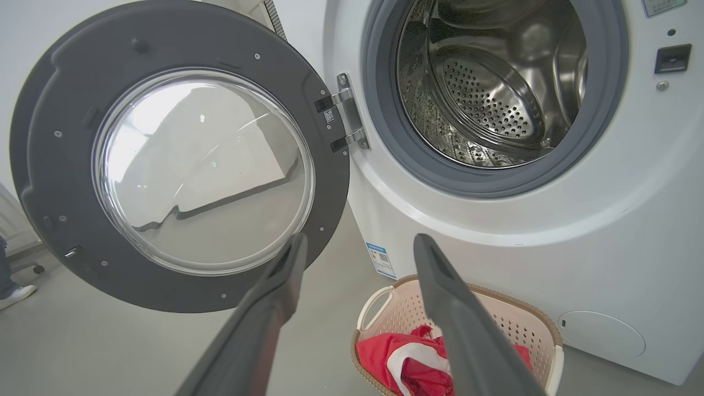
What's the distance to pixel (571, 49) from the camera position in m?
0.473 m.
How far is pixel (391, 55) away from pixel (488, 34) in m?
0.272 m.
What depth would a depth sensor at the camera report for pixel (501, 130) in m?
0.635 m.
